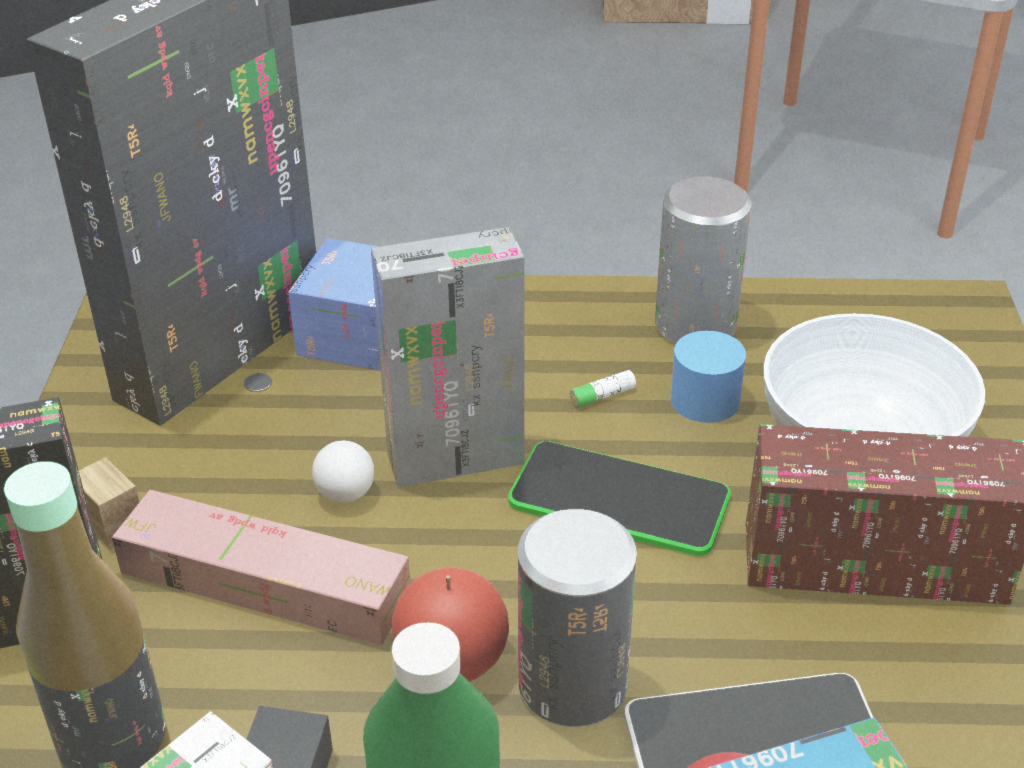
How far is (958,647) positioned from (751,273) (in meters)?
1.643

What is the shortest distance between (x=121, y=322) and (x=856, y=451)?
0.513 meters

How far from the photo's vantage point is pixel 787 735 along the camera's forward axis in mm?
831

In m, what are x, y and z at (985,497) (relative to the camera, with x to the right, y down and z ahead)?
(0.286, 0.069, 0.865)

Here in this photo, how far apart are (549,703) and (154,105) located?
46.0 centimetres

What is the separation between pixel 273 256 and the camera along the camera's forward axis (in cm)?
109.5

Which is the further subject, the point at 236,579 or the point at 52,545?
the point at 236,579

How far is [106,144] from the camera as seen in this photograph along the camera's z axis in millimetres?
913

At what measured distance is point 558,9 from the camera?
332.3 cm

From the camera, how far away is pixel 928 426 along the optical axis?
1.033 meters

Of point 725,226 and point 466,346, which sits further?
point 725,226

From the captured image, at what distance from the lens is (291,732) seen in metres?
0.806

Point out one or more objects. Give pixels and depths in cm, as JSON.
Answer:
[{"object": "block", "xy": [108, 498], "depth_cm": 94.0}, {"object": "cylinder", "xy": [707, 376], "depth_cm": 103.2}]

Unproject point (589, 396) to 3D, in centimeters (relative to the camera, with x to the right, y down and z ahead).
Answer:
(5.8, 0.9, 106.8)

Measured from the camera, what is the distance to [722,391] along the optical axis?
1.042 metres

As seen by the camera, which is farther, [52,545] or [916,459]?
[916,459]

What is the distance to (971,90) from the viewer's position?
2.392 metres

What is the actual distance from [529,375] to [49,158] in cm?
198.7
